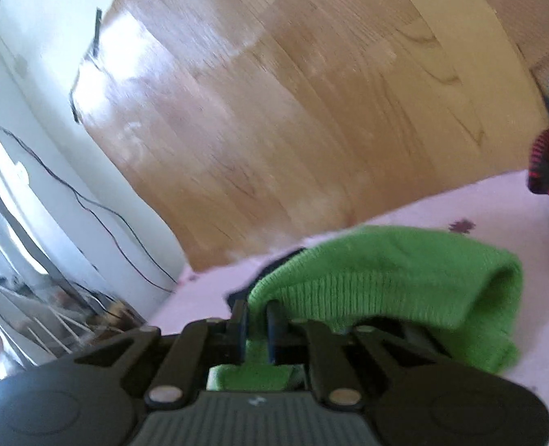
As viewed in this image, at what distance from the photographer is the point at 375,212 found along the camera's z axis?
487 mm

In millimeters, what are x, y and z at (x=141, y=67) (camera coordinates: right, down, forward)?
(-244, -299, 509)

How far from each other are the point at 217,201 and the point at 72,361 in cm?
59.7

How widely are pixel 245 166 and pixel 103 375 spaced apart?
1.701 feet

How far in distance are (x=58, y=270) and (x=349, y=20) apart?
118.6 cm

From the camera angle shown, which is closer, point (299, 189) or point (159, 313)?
point (299, 189)

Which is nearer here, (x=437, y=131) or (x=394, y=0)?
(x=394, y=0)

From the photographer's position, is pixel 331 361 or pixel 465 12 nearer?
pixel 331 361

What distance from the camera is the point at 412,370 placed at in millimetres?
64

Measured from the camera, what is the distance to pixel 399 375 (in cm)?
6.3

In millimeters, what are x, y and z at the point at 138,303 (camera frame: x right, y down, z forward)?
(-403, 236, 856)

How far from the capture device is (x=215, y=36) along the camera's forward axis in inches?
16.28

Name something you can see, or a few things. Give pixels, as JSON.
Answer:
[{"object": "pink floral bed sheet", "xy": [548, 388]}, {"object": "green sock", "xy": [404, 283]}]

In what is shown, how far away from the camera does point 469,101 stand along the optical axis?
311 mm

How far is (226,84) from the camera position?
18.35 inches

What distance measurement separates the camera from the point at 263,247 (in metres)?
0.662

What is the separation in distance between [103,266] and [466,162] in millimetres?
911

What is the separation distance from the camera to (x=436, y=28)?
0.280 metres
